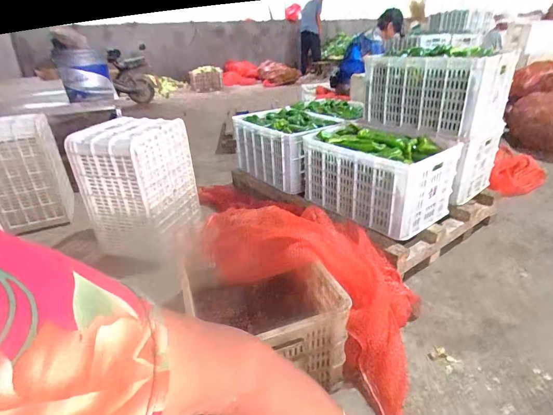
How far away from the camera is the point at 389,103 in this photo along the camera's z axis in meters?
1.507

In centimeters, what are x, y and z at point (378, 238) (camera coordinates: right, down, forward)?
(36.0, 10.9, 118.8)

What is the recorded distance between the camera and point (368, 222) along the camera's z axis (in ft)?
4.168

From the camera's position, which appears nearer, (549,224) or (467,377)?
(467,377)

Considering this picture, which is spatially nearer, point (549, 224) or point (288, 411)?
point (288, 411)

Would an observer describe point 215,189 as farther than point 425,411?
Yes

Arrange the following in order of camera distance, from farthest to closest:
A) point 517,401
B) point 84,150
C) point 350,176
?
1. point 350,176
2. point 84,150
3. point 517,401

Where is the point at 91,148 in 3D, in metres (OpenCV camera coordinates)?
(-0.606, -0.194, 1.105)

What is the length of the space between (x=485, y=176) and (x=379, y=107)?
0.549 m

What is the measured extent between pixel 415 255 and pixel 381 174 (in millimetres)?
321

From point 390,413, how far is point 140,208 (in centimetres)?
99.7

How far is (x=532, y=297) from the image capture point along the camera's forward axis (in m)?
1.086

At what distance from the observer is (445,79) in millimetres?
1301

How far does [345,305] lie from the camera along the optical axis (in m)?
0.736

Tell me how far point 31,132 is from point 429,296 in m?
1.633

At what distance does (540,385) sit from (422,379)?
279 millimetres

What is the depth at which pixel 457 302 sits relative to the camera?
1.093 meters

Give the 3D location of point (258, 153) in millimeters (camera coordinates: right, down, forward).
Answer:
(-92, -269, 1681)

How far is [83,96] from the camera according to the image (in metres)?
1.482

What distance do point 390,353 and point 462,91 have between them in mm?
988

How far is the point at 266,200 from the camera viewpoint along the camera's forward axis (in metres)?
1.604

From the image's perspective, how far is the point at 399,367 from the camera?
82.4 cm

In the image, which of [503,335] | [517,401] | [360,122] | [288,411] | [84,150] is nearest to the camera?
[288,411]
